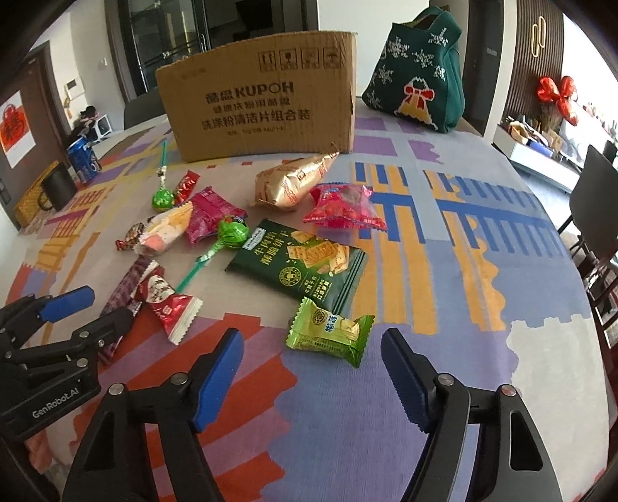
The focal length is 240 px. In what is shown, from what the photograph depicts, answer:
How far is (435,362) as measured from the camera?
4.80 inches

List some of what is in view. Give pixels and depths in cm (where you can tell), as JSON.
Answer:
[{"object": "green knitted bag", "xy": [420, 73]}, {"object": "light green candy", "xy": [328, 331], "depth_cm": 12.4}, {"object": "dark green cracker pack", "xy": [301, 266], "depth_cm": 15.5}, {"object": "gold packet", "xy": [293, 181], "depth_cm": 16.7}]

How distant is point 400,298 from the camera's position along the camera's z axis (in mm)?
150

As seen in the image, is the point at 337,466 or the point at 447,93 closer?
the point at 337,466

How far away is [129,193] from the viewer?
264 mm

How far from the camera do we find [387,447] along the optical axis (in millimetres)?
96

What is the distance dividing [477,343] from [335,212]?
13.3 centimetres

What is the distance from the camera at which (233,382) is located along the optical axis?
0.122m

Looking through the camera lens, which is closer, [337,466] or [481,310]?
[337,466]

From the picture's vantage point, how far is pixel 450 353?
0.124 meters

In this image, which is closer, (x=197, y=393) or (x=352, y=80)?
(x=197, y=393)

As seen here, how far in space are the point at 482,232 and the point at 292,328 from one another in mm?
190

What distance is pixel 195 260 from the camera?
6.97 inches

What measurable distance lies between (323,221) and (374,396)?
116 mm

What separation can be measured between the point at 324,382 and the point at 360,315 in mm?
47

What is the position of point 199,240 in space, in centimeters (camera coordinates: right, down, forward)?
(-9.8, -2.2, 19.0)

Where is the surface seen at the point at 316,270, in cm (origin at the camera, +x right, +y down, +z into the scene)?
(0.2, 0.3, 15.3)

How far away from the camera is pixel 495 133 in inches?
62.55
